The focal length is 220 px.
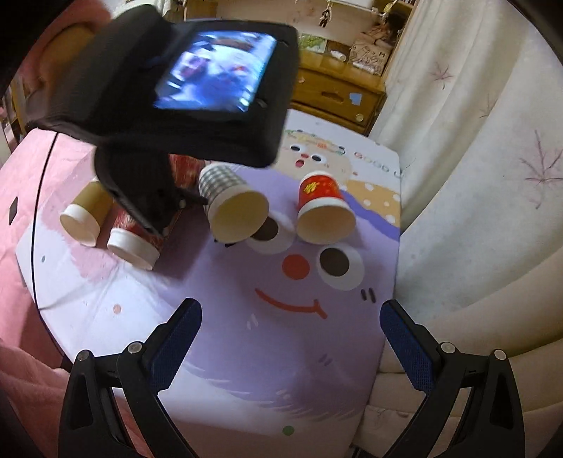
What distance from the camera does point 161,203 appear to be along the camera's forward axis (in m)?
0.13

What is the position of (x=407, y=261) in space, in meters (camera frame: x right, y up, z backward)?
(0.169, -0.029, -0.275)

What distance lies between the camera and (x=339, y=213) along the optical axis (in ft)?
0.75

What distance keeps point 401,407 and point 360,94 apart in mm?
955

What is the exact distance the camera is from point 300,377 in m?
0.19

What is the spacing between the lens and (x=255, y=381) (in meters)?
0.18

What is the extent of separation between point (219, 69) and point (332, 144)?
407 mm

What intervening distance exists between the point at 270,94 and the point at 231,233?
17.1 centimetres

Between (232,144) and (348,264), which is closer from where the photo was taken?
(232,144)

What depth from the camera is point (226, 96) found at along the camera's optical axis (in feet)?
0.21

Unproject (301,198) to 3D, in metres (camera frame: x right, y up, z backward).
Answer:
(0.015, 0.051, -0.253)

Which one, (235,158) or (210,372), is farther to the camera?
(210,372)

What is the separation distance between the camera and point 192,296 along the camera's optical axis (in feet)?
0.71

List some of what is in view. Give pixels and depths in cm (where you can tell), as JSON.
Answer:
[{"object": "grey-checked paper cup", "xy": [232, 204], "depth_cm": 20.2}, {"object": "purple cartoon-face table mat", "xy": [288, 352], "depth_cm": 20.3}, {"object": "brown cup", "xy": [84, 215]}, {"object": "dark red cup", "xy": [140, 240], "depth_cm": 18.7}]

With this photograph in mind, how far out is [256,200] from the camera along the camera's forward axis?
21.4 centimetres

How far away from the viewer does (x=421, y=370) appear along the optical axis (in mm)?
63

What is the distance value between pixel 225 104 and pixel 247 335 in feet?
0.67
